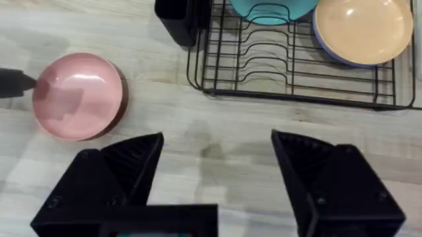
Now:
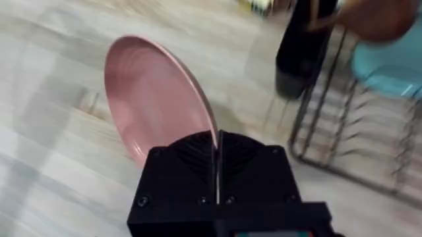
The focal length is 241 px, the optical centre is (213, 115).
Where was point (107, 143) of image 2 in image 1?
[34, 131]
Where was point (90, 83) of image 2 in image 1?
hidden
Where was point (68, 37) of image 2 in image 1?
out of view
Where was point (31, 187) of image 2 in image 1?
out of view
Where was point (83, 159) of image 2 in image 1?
[13, 152]
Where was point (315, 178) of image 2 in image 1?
[227, 109]
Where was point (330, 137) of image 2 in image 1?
[232, 70]
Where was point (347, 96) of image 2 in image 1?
[238, 35]
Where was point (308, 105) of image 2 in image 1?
[207, 50]
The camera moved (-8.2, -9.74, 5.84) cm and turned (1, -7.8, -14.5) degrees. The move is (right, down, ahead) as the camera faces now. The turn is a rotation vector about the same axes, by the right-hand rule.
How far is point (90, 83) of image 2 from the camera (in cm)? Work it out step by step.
Same point in image 1: hidden, so can't triangulate
Depth by eye ≈ 49.7 cm
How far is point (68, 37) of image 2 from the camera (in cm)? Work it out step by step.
Same point in image 1: out of view, so can't triangulate
Depth by eye ≈ 52.6 cm
